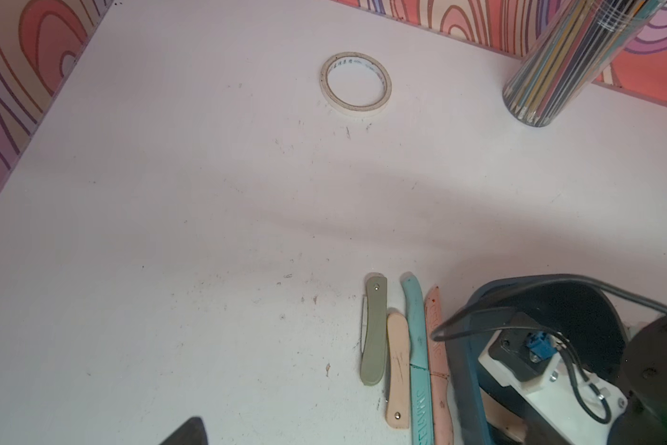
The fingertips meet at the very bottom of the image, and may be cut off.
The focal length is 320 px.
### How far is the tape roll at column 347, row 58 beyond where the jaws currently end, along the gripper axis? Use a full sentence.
The approach depth from the fingertips to the tape roll at column 347, row 58 is about 41 centimetres.

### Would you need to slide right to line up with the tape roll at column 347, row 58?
no

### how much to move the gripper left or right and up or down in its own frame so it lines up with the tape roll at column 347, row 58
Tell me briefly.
The gripper should go 1 centimetre left and 12 centimetres up.

